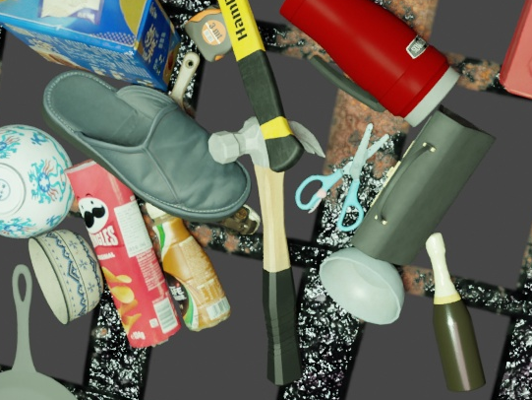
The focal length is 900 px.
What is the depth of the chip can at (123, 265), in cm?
109.3
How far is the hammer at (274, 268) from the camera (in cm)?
105.3
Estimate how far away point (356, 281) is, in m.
1.031
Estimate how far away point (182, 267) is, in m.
1.059
